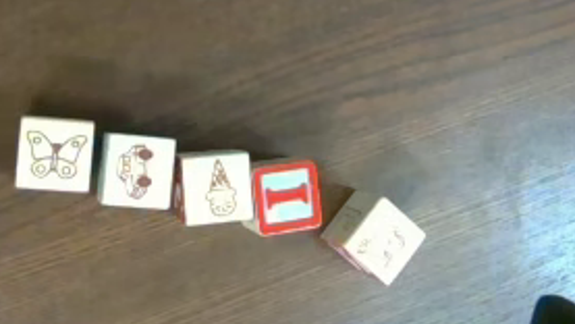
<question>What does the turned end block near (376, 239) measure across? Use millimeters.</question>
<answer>Around 39 millimeters across.</answer>
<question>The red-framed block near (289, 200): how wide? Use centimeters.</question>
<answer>roughly 3.0 centimeters</answer>
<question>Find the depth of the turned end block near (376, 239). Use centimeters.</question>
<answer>The depth is 30.8 centimeters.</answer>
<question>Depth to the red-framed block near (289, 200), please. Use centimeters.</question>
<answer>That's 30.0 centimeters.</answer>
